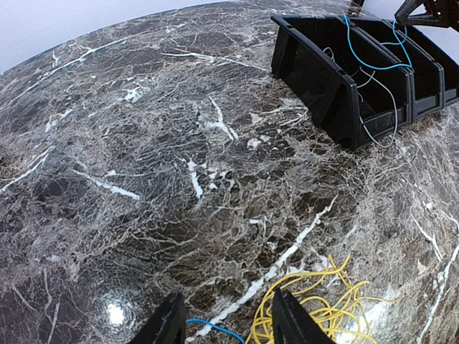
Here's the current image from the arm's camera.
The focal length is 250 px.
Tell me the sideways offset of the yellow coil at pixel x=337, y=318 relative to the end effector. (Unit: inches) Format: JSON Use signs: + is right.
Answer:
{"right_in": 3.6}
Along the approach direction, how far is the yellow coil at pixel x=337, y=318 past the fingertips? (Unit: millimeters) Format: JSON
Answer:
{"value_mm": 38}
